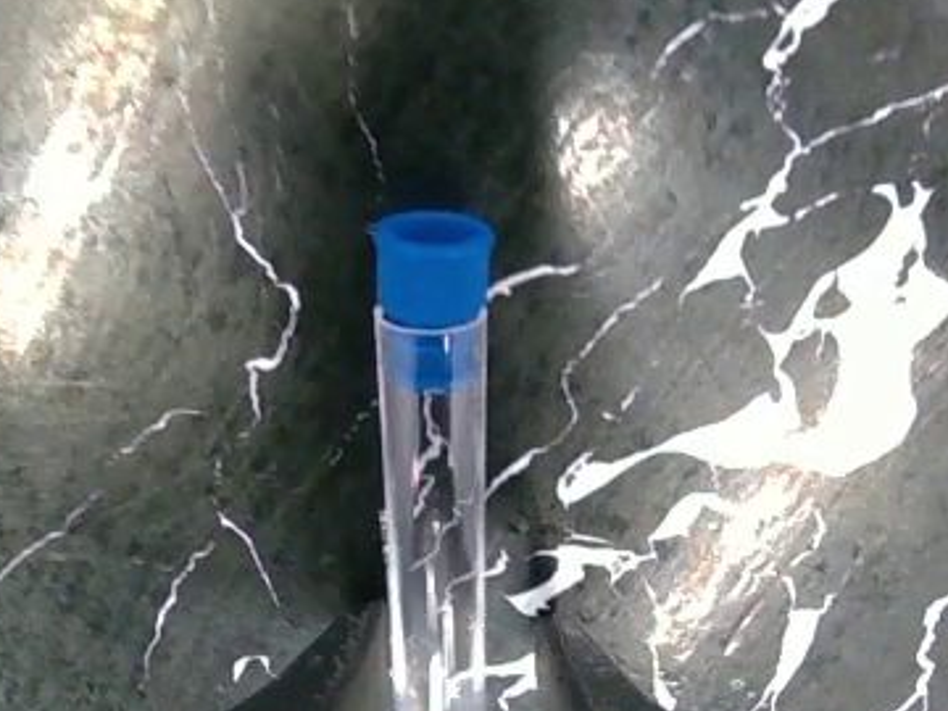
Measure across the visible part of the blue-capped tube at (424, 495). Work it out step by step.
True size: about 1.3 cm
Edges: (385, 495), (483, 495)
Apparent size = 483 - 385 = 98 px
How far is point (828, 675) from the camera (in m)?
0.163
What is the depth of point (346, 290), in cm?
12.3
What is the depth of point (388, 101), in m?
0.113
